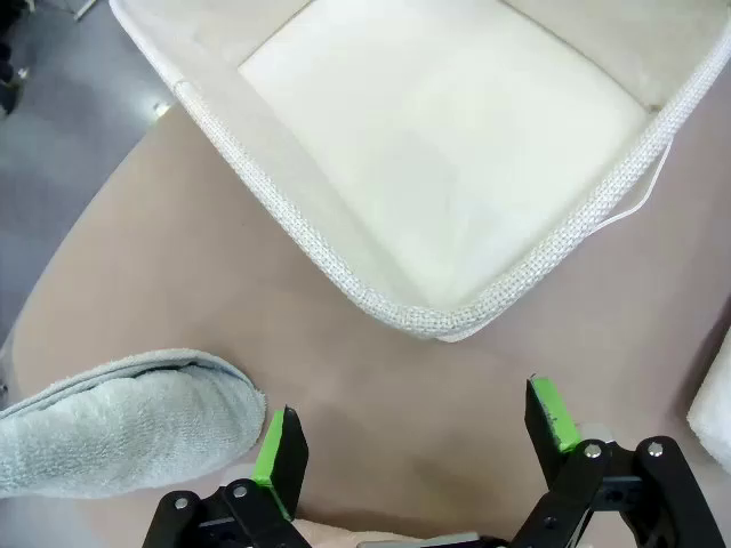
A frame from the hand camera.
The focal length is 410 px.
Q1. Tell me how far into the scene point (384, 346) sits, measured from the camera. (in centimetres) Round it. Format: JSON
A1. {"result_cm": 25}

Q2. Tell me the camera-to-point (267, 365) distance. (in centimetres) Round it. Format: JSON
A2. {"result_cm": 27}

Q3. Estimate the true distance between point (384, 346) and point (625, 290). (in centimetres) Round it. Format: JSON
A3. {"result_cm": 15}

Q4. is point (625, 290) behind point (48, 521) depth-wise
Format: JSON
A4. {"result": false}

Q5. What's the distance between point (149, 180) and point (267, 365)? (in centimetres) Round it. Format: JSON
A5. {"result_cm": 19}

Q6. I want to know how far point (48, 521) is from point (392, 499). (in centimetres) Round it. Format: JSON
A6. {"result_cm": 42}

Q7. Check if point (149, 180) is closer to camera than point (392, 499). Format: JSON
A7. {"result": false}

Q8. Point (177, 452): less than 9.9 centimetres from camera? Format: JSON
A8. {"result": false}

